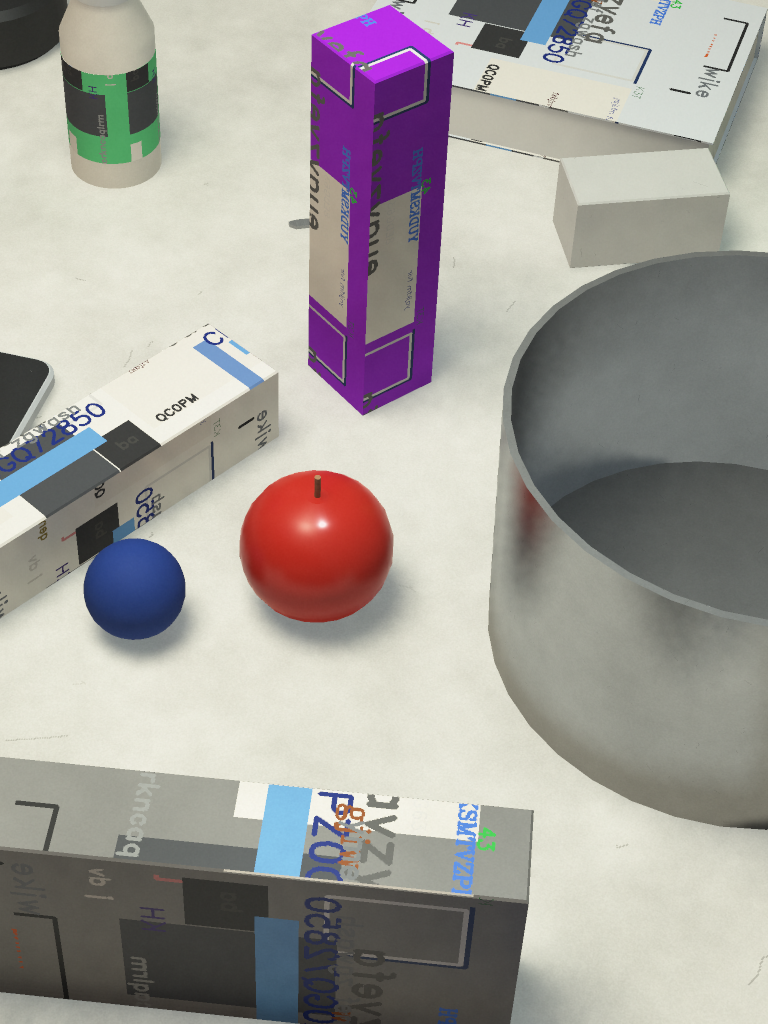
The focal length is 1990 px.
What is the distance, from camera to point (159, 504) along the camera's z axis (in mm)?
833

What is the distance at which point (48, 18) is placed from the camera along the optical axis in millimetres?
1060

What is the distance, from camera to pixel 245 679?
0.78 m

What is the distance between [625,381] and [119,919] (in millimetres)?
319

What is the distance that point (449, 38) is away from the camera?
3.423 ft

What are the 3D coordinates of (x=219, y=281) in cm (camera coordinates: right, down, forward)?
(-7.8, -11.0, 94.7)

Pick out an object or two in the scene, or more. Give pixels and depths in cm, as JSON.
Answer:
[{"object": "ball", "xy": [134, 589], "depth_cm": 76.1}]

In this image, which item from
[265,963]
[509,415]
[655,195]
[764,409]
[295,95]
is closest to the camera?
[265,963]

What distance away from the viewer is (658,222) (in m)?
0.95

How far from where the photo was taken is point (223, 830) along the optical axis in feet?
2.04

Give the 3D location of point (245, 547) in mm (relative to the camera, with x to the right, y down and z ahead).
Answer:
(-54, 14, 776)

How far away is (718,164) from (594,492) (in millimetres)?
260

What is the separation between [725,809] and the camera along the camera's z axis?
72.8 centimetres

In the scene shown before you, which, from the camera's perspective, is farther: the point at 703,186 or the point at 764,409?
the point at 703,186

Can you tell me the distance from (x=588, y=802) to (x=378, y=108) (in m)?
0.28

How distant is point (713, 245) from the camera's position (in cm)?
96.7

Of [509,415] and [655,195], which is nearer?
[509,415]

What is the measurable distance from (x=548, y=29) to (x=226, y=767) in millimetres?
488
